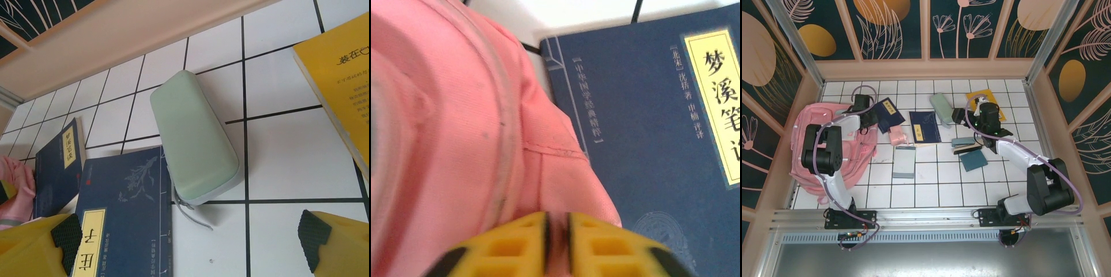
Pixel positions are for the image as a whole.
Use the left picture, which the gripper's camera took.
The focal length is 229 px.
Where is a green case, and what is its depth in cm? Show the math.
Pixel: (193, 138)
Opposite edges: (165, 157), (231, 142)
Size in pixels = sqrt((231 - 165)^2 + (157 - 142)^2) = 68 px
Physical size: about 7.5 cm
Depth = focal length * physical size / size in pixels = 229 * 7.5 / 68 = 25.3 cm
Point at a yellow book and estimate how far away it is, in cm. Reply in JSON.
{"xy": [340, 86], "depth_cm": 22.6}
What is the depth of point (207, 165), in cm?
22.6
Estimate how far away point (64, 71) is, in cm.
58.5
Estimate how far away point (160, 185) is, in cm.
28.8
